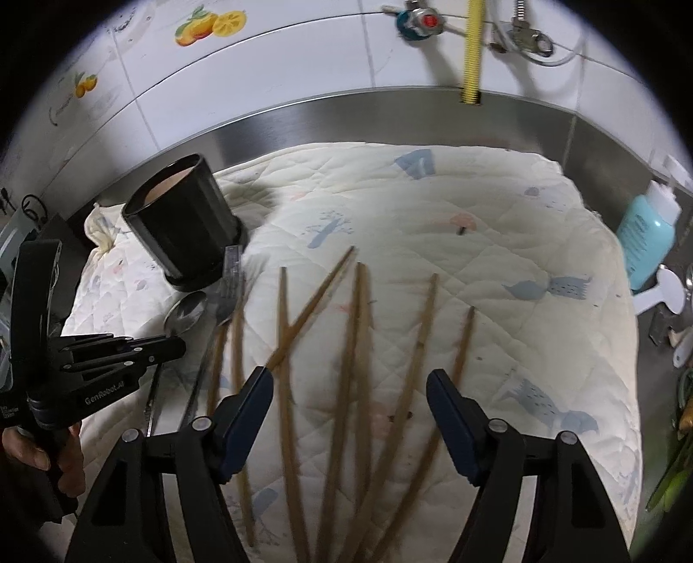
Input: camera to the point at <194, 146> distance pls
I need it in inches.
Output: 10.9in.
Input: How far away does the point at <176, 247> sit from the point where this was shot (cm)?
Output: 20.9cm.
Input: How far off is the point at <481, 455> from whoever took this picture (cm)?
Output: 6.1cm.
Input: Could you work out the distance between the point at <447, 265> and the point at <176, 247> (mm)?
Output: 248mm.
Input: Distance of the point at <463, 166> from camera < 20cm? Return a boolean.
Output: False
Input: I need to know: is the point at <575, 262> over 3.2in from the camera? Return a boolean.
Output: True
